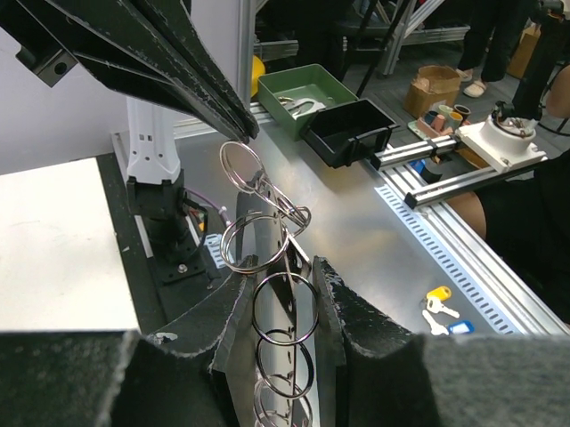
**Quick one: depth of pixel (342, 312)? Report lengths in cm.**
9.0

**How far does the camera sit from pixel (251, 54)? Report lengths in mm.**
816

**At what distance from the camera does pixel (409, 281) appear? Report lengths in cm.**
65.4

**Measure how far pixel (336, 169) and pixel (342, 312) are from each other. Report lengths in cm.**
75.6

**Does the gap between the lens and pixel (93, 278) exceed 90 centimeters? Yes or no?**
No.

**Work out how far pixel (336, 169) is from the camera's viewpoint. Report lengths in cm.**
83.0

